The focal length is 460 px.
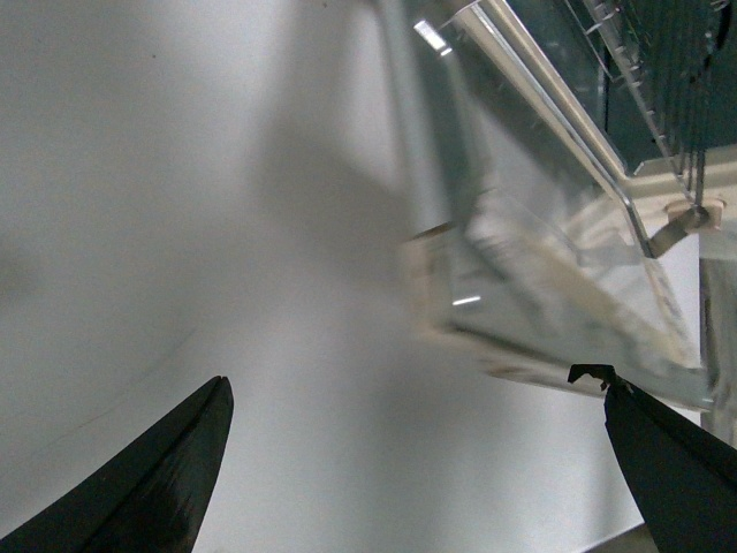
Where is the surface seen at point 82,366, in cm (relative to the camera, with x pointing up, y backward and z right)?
(-2.2, -12.2, -7.7)

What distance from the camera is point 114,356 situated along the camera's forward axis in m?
0.13

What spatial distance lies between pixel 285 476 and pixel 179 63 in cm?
14.5

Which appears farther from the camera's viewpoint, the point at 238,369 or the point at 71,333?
the point at 238,369

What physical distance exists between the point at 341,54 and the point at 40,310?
15.3 centimetres

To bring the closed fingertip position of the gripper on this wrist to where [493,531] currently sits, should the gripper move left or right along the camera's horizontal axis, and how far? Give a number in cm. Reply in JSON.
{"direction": "right", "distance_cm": 6.4}

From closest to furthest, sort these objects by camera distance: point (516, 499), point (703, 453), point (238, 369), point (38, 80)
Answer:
point (703, 453) → point (38, 80) → point (238, 369) → point (516, 499)

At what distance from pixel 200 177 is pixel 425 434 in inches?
6.10

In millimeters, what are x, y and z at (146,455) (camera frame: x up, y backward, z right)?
(-28, -74, -36)

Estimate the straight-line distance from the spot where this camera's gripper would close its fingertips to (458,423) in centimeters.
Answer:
15.3

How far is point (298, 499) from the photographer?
0.555 feet

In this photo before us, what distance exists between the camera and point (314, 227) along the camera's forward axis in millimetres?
184

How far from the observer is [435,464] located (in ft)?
0.75

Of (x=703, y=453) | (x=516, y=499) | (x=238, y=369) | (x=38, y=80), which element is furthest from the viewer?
(x=516, y=499)

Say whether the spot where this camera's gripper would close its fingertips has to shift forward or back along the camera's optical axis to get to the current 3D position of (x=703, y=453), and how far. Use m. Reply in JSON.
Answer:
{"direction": "back", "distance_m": 0.027}

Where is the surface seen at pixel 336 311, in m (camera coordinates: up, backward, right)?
(-0.012, -0.189, -0.013)

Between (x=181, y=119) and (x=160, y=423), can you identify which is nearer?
(x=160, y=423)

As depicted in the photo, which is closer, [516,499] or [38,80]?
[38,80]

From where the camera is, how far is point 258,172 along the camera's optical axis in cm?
16.6

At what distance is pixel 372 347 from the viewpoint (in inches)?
7.93

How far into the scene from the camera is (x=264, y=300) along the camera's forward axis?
0.16m

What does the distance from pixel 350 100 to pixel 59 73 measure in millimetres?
111

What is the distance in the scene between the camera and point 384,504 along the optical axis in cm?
20.3

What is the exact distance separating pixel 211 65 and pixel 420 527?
21.7 centimetres

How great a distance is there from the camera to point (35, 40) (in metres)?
0.12

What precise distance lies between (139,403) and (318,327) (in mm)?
70

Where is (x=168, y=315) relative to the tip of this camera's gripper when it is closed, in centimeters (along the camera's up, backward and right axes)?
(1.2, -3.8, -7.0)
